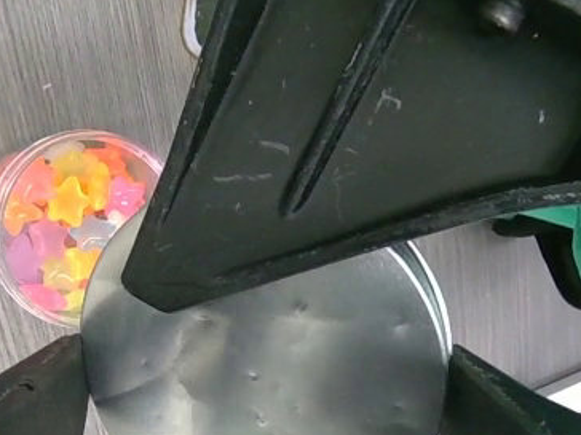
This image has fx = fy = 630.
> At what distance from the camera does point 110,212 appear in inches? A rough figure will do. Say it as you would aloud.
Eleven inches
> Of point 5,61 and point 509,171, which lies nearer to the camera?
Point 509,171
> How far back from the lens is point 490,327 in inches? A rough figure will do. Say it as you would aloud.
Twenty-one inches
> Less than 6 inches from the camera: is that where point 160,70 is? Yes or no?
No
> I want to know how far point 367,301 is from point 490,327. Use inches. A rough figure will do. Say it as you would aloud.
Seventeen inches
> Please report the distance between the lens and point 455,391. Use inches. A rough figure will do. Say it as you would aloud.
Five inches
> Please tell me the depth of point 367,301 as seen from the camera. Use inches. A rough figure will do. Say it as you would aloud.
Five inches
